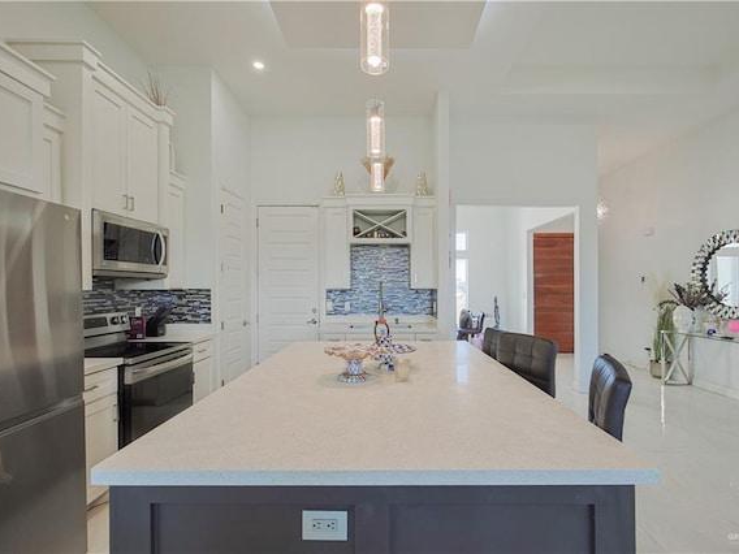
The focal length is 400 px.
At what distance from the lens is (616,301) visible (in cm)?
638

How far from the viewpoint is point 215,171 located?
3.85 meters

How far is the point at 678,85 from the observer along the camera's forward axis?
3915mm

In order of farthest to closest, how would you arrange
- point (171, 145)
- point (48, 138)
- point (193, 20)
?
point (171, 145)
point (193, 20)
point (48, 138)

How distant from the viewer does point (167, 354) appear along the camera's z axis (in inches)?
112

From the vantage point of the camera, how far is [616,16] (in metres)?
3.05

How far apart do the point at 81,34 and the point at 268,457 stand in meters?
3.46

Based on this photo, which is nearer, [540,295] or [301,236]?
[301,236]

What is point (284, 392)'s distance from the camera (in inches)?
63.6

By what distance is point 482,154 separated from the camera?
184 inches

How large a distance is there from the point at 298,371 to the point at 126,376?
1190mm

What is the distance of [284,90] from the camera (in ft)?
13.8

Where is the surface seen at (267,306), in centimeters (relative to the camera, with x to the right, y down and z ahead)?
(-121, 35, 485)

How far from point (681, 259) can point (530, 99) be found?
9.82ft

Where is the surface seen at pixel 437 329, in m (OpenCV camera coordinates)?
(0.73, 0.56, 4.24)

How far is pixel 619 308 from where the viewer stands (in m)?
6.27

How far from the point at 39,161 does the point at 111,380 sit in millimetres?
1232

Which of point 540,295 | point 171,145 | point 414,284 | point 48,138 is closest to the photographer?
point 48,138

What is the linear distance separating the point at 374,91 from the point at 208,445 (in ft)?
12.8

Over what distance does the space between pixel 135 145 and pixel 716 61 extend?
17.0 feet

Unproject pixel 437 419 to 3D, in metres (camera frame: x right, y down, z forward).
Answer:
(0.22, 0.45, 1.26)

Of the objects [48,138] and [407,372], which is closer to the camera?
[407,372]

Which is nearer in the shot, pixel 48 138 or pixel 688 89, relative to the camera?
pixel 48 138
